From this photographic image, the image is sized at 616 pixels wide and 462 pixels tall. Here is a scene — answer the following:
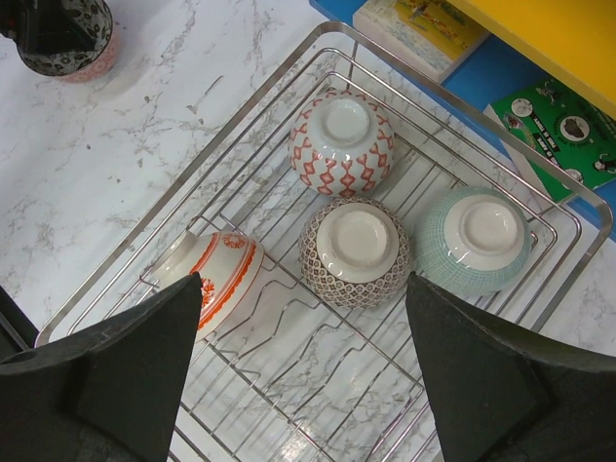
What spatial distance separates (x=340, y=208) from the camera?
0.35 meters

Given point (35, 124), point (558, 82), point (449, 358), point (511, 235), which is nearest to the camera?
point (449, 358)

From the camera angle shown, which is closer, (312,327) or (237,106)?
(312,327)

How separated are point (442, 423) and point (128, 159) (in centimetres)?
46.2

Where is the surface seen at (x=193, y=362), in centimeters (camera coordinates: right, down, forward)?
(-12.3, 14.1, 40.8)

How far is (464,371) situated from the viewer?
0.312 feet

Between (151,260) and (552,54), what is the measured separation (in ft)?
1.42

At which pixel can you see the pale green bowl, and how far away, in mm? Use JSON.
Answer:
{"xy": [475, 243], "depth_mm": 333}

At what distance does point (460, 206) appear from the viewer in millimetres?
348

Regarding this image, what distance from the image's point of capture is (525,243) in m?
0.34

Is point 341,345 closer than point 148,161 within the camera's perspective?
Yes

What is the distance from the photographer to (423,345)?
0.13m

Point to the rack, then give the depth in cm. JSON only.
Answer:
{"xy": [324, 389], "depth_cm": 39.5}

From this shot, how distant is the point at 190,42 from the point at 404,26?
0.881 ft

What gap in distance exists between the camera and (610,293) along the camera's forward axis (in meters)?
0.39

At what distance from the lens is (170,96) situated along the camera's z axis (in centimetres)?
47.7

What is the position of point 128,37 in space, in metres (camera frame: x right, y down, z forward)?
(-0.238, -0.256, 0.500)

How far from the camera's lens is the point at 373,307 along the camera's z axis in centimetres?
40.9

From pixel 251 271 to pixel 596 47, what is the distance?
32.3 centimetres
